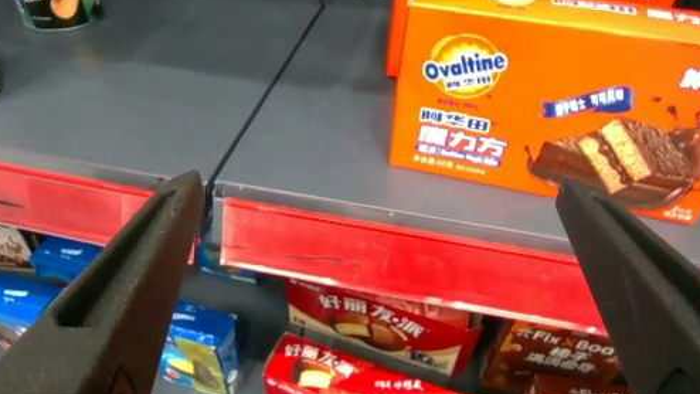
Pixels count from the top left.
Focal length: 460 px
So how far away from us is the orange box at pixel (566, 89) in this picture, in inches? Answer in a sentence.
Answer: The orange box at pixel (566, 89) is at a depth of 9.1 in.
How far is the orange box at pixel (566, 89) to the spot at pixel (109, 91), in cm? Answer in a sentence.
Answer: The direct distance between the orange box at pixel (566, 89) and the spot at pixel (109, 91) works out to 31.3 cm.
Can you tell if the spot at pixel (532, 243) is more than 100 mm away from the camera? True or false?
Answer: True.
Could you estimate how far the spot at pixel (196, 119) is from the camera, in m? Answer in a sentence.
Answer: Relative to the camera, the spot at pixel (196, 119) sits at a depth of 0.326 m.
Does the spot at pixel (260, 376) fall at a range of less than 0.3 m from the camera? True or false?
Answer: False.
